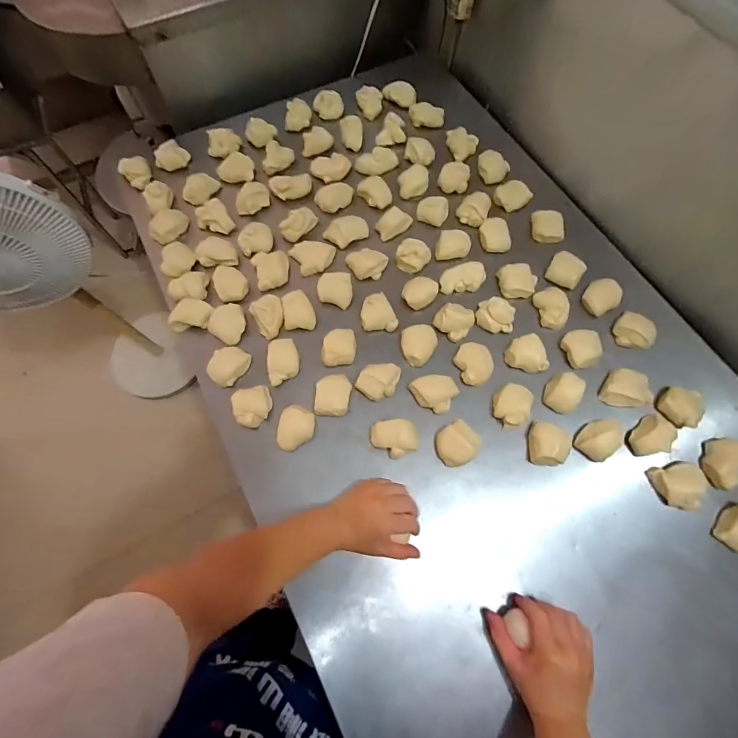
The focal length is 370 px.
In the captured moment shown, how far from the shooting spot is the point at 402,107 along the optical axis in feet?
2.83

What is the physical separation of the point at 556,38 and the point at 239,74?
0.70 m

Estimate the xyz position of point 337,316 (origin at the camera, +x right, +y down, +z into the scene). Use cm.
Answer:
(-5.5, -9.2, 66.0)

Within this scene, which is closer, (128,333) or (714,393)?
(714,393)

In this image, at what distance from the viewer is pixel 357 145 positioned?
82.3 centimetres

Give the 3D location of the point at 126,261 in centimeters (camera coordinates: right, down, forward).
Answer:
(-117.0, -51.8, 180.3)

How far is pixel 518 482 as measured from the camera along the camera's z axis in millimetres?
556

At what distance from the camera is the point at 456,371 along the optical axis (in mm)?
632

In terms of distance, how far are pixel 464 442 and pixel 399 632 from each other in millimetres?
266

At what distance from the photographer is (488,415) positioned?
0.60 meters

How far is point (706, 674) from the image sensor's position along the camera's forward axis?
49.8cm

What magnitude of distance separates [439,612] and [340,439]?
0.896ft

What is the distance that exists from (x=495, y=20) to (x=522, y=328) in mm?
710

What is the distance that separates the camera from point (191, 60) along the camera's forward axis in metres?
0.77

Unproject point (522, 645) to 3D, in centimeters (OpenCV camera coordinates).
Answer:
(18.8, 34.0, 45.9)

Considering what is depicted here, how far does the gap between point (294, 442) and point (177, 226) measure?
475 millimetres

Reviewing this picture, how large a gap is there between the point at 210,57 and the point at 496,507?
1.03 m

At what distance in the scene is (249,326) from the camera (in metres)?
0.65

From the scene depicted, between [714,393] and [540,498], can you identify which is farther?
[714,393]

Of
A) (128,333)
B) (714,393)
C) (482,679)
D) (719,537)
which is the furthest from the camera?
(128,333)

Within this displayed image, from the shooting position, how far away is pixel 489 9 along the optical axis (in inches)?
32.00

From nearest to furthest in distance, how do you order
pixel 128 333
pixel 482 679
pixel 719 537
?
pixel 482 679 < pixel 719 537 < pixel 128 333

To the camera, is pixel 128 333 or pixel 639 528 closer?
pixel 639 528
